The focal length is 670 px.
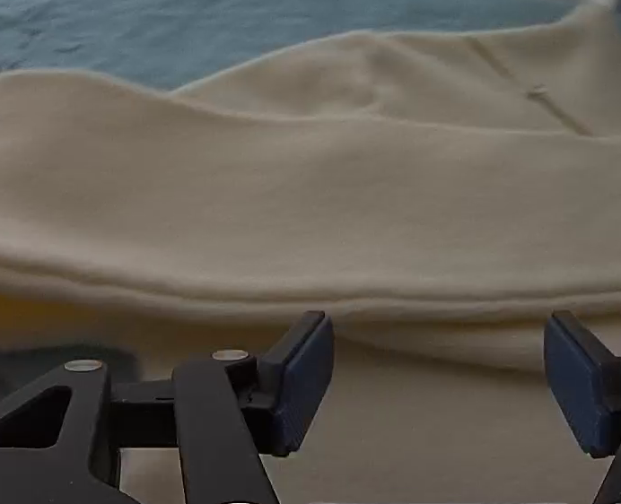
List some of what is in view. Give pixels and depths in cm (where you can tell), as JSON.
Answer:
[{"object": "teal bedspread", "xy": [118, 18], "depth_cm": 34.9}, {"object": "cream sweater", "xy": [612, 144]}]

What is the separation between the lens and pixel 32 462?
0.244 feet

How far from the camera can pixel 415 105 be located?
0.936 feet

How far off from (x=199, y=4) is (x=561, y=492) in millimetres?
306

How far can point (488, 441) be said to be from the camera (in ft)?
0.599

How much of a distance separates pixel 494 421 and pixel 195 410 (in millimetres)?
121

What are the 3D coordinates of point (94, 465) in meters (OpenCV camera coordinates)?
(-0.028, 0.027, 0.078)

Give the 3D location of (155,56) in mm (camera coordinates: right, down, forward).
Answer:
(-81, -96, 324)

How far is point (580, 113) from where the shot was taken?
0.286 m

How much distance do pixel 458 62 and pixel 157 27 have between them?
0.162 meters

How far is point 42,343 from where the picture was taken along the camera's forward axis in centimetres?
19.5

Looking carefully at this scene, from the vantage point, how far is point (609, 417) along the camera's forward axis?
0.090m

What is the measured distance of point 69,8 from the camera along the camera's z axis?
35.9 cm

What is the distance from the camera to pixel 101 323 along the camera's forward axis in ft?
0.612
